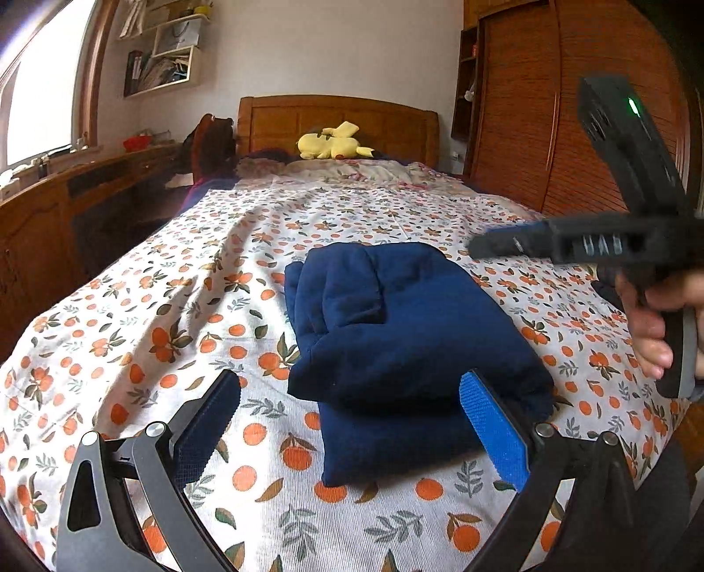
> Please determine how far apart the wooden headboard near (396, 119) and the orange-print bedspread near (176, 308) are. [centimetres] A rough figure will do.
The distance is about 202 cm.
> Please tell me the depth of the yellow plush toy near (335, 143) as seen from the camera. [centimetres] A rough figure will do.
About 154 cm from the camera.
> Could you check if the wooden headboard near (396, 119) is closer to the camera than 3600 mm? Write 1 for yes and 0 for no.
1
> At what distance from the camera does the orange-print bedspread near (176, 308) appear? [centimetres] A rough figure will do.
Its depth is about 29 cm.
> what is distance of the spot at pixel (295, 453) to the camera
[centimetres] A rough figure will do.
Around 17 cm.
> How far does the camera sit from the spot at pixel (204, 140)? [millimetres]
I'd say 923 mm.
